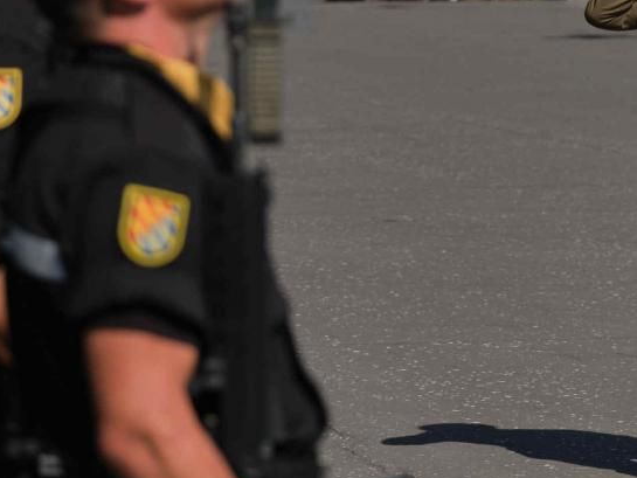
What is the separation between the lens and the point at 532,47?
33527 mm

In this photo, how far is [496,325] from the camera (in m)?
10.9

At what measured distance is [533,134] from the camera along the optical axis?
2020 cm

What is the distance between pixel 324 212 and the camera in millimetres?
15122

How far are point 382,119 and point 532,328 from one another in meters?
11.3

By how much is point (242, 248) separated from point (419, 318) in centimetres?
813

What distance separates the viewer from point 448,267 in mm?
12667

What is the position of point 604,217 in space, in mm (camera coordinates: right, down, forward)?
(1545, -113, 14615)

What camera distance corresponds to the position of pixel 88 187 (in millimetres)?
2987

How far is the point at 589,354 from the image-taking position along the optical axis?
33.3 ft

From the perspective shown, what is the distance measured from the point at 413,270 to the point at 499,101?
11.4m

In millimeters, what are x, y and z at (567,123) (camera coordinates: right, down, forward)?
(1953, -907, 21235)

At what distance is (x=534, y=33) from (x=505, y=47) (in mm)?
4094

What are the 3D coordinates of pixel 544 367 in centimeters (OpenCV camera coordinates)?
(82, 46, 981)

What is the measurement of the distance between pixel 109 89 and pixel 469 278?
9291mm

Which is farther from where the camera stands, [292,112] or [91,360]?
[292,112]

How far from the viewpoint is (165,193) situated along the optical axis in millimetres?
2942

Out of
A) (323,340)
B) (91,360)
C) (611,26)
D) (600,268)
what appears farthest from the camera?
(600,268)

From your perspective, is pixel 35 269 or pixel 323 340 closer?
pixel 35 269

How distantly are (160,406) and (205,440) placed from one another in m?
0.07

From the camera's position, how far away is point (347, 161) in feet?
59.9

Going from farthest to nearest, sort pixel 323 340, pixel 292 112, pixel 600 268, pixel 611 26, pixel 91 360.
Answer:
pixel 292 112
pixel 600 268
pixel 323 340
pixel 611 26
pixel 91 360
